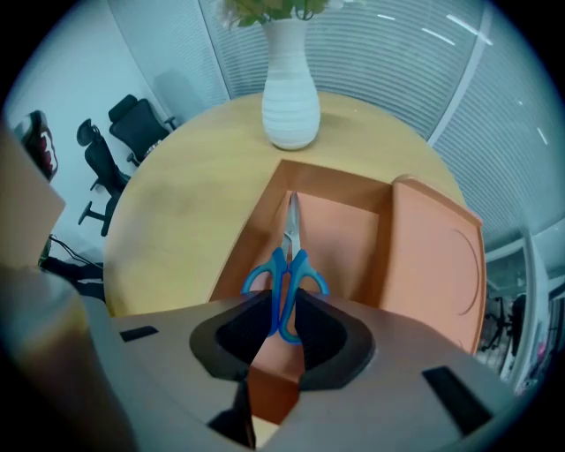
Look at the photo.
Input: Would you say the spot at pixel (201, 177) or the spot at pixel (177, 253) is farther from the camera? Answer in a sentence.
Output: The spot at pixel (201, 177), it's more distant.
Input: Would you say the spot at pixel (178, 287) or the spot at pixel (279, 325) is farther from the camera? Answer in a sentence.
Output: The spot at pixel (178, 287), it's more distant.
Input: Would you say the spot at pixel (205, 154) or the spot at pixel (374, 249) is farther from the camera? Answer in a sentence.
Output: The spot at pixel (205, 154), it's more distant.
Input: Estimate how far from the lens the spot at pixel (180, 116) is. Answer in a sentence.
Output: The camera is 92.2 cm from the spot at pixel (180, 116).
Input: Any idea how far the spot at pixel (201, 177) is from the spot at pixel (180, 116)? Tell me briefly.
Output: 149.3 cm or so.
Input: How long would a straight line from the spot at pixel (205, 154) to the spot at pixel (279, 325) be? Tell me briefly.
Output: approx 36.1 cm
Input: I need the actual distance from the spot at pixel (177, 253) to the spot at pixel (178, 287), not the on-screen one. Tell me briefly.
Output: 5.1 cm
